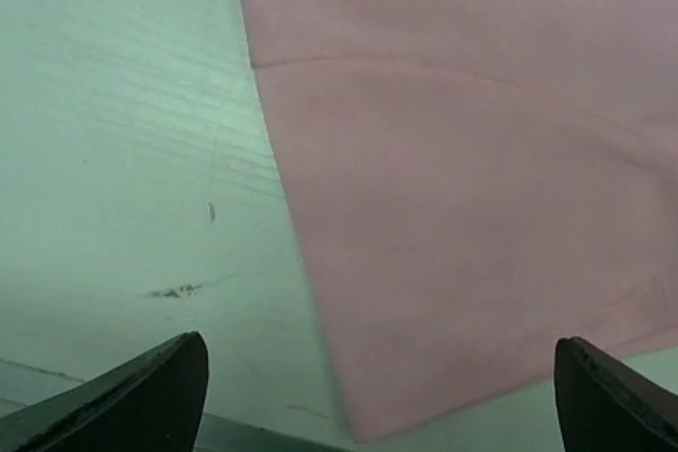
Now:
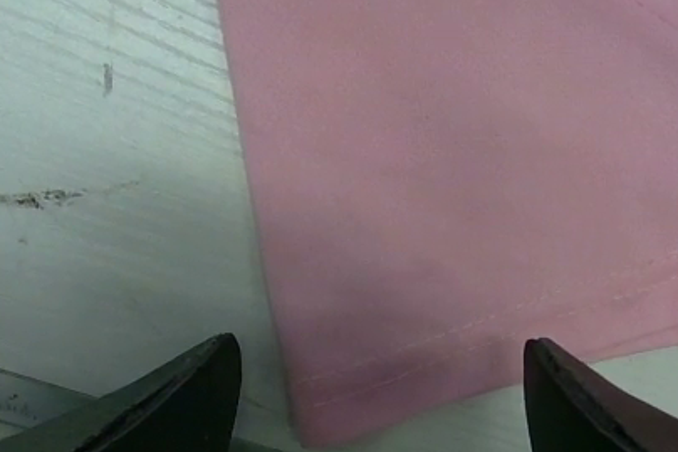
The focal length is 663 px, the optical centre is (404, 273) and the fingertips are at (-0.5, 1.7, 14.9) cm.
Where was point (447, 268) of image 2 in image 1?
[451, 307]
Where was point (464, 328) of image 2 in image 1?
[470, 349]
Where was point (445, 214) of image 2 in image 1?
[445, 271]
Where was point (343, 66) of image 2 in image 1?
[359, 182]
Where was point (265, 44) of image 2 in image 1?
[306, 175]
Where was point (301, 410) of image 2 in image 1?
[353, 417]
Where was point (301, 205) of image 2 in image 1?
[340, 275]
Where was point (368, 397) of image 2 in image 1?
[405, 407]
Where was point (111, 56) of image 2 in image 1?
[212, 198]
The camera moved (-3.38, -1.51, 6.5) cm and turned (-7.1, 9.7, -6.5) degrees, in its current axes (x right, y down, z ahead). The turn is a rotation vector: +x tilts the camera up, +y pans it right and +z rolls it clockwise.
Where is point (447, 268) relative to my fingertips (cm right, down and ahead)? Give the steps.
Same point in image 1: (451, 307)
Lens distortion: small
Without the rotation = (451, 307) rotated by (7.1, -9.7, 6.5) degrees = (339, 223)
Parallax in x = 339 − 447 = -108 px
Pixels from centre = 339 − 404 = -65 px
Depth = (focal length × move right − pixels from centre × move ahead) ÷ parallax = (663 × (-3.38) − (-65) × 6.5) ÷ (-108) = (-2240.94 − (-422.5)) ÷ (-108) = -1818.44 ÷ (-108) = 16.8 cm
Right of the camera = (x − centre x) × depth ÷ focal length = (447 − 404) × 16.8 ÷ 663 = 1.1 cm
Down from the camera = (y − centre y) × depth ÷ focal length = (268 − 273) × 16.8 ÷ 663 = -0.1 cm
From the fingertips = (right, down, depth) − fingertips = (1.1, -0.1, 16.8) − (-0.5, 1.7, 14.9) = (1.6, -1.8, 1.9) cm
Between the fingers? no
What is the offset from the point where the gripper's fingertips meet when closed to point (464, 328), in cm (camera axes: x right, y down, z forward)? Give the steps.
Same point in image 1: (470, 349)
Lens distortion: small
Without the rotation = (470, 349) rotated by (7.1, -9.7, 6.5) degrees = (353, 267)
Parallax in x = 353 − 464 = -111 px
Pixels from centre = 353 − 404 = -51 px
Depth = (focal length × move right − pixels from centre × move ahead) ÷ parallax = (663 × (-3.38) − (-51) × 6.5) ÷ (-111) = (-2240.94 − (-331.5)) ÷ (-111) = -1909.44 ÷ (-111) = 17.2 cm
Right of the camera = (x − centre x) × depth ÷ focal length = (464 − 404) × 17.2 ÷ 663 = 1.6 cm
Down from the camera = (y − centre y) × depth ÷ focal length = (328 − 273) × 17.2 ÷ 663 = 1.4 cm
From the fingertips = (right, down, depth) − fingertips = (1.6, 1.4, 17.2) − (-0.5, 1.7, 14.9) = (2.1, -0.3, 2.3) cm
Between the fingers? no
